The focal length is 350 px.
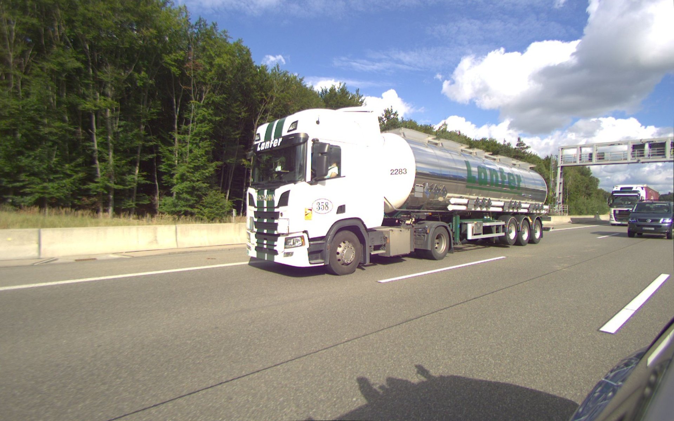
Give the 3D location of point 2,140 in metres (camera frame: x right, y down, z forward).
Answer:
(-28.20, -5.45, 29.75)

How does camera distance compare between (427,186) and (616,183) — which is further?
(616,183)

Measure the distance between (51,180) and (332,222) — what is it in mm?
29471

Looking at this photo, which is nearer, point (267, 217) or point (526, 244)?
point (267, 217)

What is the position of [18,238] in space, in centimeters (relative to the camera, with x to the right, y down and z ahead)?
(-829, 82, 918)

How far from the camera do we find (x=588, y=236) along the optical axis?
61.6ft

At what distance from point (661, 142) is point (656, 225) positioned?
35.0 meters

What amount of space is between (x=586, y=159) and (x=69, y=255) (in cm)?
5666

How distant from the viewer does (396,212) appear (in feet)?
34.3

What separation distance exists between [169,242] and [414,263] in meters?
7.91

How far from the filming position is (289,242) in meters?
7.88

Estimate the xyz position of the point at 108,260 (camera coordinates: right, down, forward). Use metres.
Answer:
(-6.14, 1.42, 9.54)

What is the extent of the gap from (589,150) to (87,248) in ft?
185

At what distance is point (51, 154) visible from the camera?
2816 centimetres

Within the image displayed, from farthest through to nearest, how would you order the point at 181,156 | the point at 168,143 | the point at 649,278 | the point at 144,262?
the point at 168,143 > the point at 181,156 > the point at 144,262 > the point at 649,278

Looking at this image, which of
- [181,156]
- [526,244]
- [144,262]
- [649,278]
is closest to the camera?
[649,278]

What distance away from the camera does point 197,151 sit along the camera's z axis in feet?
113

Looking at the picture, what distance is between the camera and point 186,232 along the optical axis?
11968 mm

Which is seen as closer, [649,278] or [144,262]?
[649,278]

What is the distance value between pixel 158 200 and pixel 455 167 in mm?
39187

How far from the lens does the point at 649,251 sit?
1239 centimetres

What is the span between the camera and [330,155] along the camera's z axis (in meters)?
9.40

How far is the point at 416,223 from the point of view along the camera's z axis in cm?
1137
